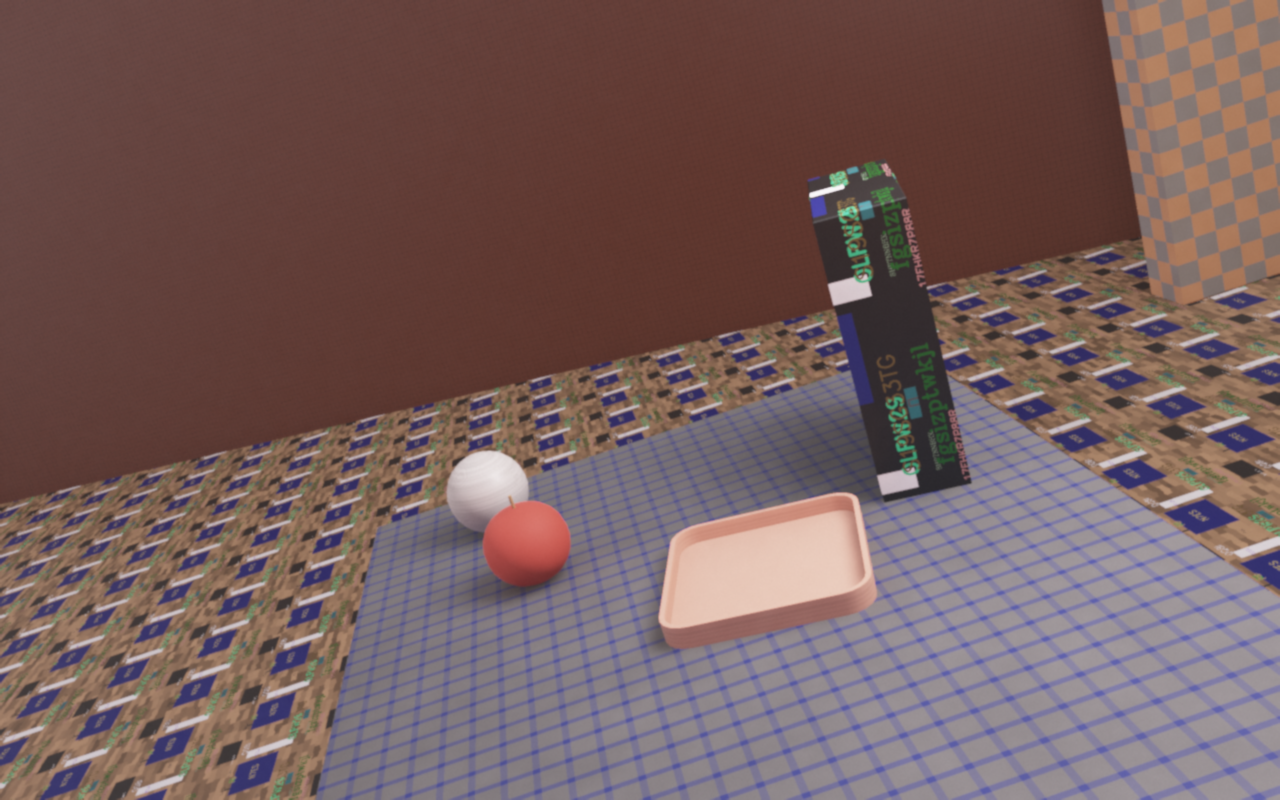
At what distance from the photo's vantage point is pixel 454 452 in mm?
3374

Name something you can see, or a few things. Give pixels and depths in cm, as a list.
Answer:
- tray [767, 572]: 75.3 cm
- box [888, 330]: 76.0 cm

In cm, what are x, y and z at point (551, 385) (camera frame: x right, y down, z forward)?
(-28.3, -4.6, 372.8)

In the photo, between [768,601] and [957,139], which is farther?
[957,139]

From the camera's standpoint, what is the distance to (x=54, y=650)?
2.844m

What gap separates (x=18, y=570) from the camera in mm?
3570

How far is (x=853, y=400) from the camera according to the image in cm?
100.1

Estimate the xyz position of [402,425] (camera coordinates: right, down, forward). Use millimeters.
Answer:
(-775, 83, 3811)

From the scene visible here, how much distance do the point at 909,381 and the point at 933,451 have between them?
5.3 cm

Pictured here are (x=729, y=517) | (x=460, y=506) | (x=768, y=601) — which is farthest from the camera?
(x=460, y=506)

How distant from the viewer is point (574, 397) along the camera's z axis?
3.530 metres

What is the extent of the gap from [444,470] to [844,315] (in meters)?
2.590

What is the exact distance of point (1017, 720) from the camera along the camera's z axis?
55.0cm

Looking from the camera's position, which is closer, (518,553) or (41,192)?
(518,553)

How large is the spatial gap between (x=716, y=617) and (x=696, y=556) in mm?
91

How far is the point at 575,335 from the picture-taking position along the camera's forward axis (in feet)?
12.391

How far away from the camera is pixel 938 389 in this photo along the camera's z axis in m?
0.770

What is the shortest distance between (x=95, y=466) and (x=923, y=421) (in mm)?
4175
